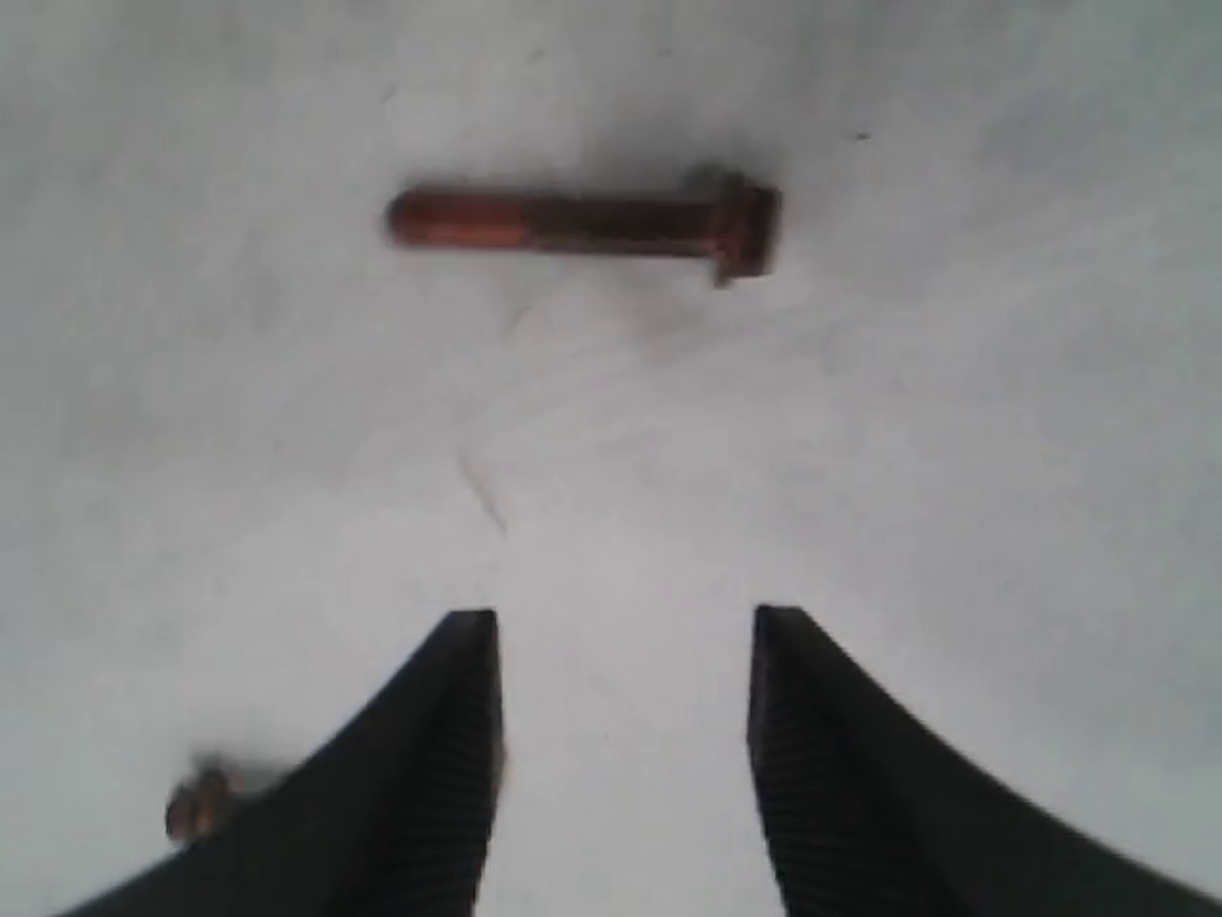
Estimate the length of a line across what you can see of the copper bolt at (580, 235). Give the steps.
Physical size ≈ 7.6 cm
Opposite edges: (402, 243), (776, 228)
Apparent size = √((776 - 402)² + (243 - 228)²) = 374 px
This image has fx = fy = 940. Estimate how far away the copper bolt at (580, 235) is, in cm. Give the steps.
Distance = focal length · physical size / apparent size = 940 · 7.6 / 374 = 19.1 cm
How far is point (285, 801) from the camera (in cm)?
7.5
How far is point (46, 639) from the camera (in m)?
0.262
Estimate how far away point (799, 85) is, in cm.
17.1
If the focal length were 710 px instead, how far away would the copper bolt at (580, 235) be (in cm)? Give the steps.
Distance = focal length · physical size / apparent size = 710 · 7.6 / 374 = 14.4 cm
